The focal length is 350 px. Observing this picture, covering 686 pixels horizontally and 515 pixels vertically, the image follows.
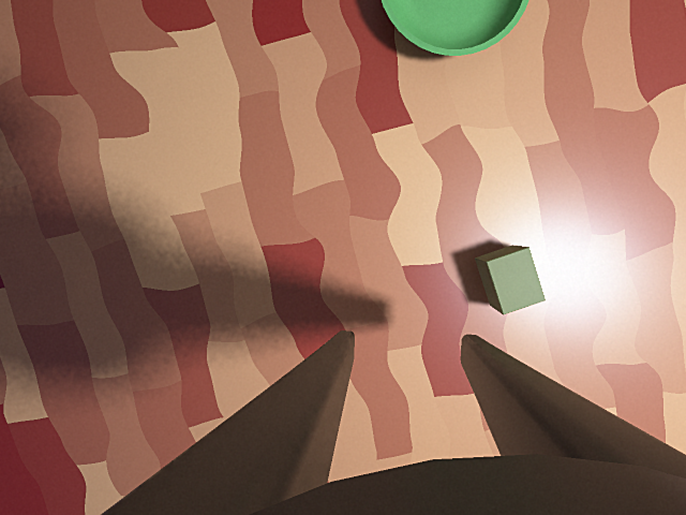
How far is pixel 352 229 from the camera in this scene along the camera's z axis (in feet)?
0.66

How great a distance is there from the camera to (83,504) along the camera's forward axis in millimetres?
231

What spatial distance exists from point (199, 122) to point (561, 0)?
20.7 centimetres

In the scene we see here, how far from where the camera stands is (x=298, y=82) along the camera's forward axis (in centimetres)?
19.7

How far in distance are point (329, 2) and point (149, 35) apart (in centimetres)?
9.8

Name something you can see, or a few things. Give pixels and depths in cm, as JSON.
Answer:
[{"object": "block", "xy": [510, 279], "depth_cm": 17.0}]

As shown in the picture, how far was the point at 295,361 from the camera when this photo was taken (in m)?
0.21

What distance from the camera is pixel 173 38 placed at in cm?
20.2

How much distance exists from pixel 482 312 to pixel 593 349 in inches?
2.72

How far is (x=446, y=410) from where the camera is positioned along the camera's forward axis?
202 millimetres

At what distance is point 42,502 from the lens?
0.23 meters

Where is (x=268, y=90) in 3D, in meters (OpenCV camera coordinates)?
(-0.039, -0.091, 0.199)

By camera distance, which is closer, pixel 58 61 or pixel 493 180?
pixel 493 180

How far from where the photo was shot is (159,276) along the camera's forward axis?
214 millimetres

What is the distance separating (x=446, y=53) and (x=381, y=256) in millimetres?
109

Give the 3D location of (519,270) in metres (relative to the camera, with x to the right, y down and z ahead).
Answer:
(0.090, 0.007, 0.169)
